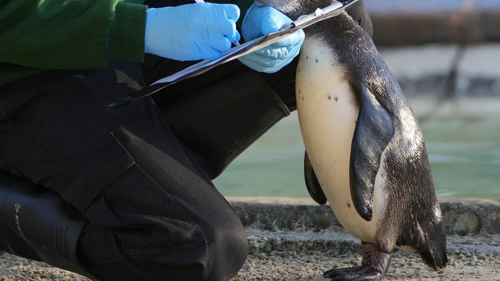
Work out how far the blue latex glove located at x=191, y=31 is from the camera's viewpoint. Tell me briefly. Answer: 127 centimetres, roughly.
